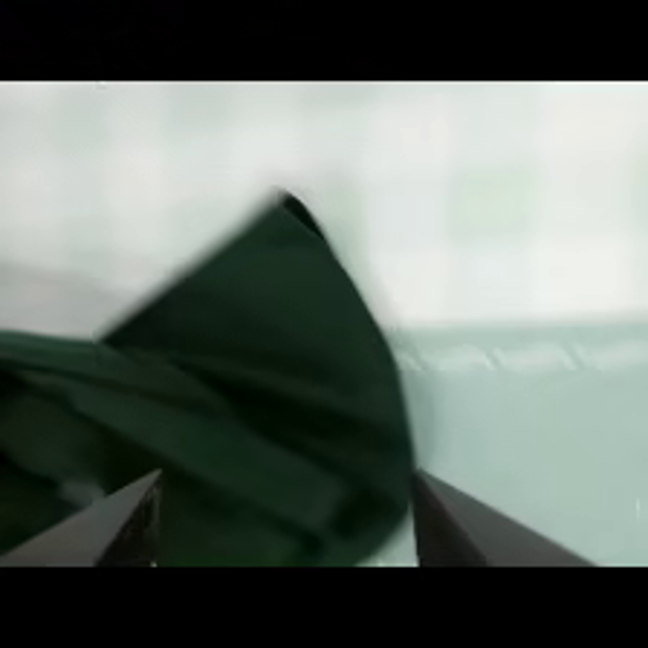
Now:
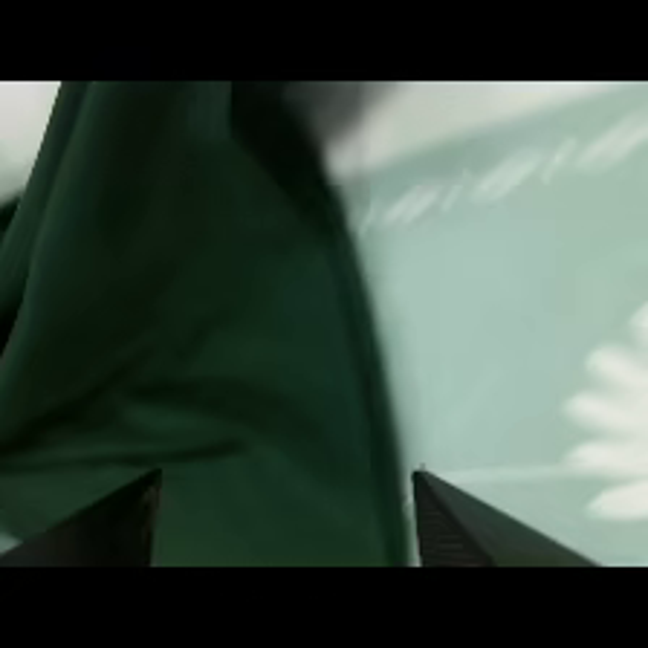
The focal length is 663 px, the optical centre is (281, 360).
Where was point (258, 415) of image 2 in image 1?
[394, 483]
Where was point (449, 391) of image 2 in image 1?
[593, 498]
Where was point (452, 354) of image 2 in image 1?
[606, 466]
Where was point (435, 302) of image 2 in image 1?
[601, 418]
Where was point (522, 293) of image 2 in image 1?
out of view
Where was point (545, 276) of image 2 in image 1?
out of view
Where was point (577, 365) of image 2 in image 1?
out of view
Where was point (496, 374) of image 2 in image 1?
[643, 492]
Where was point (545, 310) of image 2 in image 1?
out of view
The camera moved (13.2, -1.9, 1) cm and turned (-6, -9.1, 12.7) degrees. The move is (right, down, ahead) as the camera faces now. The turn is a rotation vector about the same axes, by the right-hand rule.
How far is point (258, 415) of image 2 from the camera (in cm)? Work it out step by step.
In image 1: (394, 483)
Lens distortion: small
With the camera's turn undone = (394, 483) rotated by (6, 9.1, -12.7) degrees = (521, 376)
Disparity in x = 521 - 258 = 263 px
Pixels from centre = 521 - 281 = 240 px
Depth = (focal length * move right - pixels from centre * move ahead) / disparity = (663 * 13.2 - 240 * 1) / 263 = (8751.6 - 240) / 263 = 8511.6 / 263 = 32.4 cm
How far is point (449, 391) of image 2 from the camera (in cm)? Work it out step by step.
In image 1: (593, 498)
Lens distortion: small
With the camera's turn undone = (593, 498) rotated by (6, 9.1, -12.7) degrees = (746, 347)
Disparity in x = 746 - 449 = 297 px
Pixels from centre = 746 - 281 = 465 px
Depth = (focal length * move right - pixels from centre * move ahead) / disparity = (663 * 13.2 - 465 * 1) / 297 = (8751.6 - 465) / 297 = 8286.6 / 297 = 27.9 cm
